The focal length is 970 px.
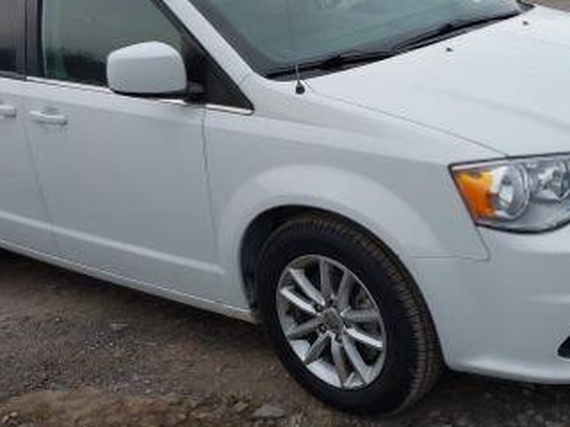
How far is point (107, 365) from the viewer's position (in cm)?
427

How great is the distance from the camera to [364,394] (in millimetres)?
3440

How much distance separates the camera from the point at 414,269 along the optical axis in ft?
10.2

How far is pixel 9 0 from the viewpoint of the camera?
14.7ft

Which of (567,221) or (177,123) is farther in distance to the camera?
(177,123)

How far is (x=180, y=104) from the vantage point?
369 cm

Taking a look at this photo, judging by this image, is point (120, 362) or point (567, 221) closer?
point (567, 221)

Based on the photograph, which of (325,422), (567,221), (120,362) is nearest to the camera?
(567,221)

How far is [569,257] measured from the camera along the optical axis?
2920 mm

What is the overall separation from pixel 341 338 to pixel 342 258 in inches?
13.9

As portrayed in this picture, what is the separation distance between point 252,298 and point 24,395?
3.64ft

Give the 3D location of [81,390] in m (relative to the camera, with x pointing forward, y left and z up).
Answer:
(4.09, 0.85, -0.74)

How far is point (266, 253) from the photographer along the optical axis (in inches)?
140

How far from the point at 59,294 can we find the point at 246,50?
2.17 m

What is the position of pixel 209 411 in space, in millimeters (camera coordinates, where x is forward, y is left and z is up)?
(3762, 291, -767)

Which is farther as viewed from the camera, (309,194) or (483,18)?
(483,18)

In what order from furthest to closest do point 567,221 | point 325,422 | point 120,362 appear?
point 120,362
point 325,422
point 567,221

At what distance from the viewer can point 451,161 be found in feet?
9.77

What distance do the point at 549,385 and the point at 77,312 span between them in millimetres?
2458

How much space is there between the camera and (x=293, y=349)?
3652 mm

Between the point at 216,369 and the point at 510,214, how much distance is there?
63.8 inches

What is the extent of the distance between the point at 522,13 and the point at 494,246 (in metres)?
1.78

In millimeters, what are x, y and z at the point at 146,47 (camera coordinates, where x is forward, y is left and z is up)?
(3552, 506, 612)
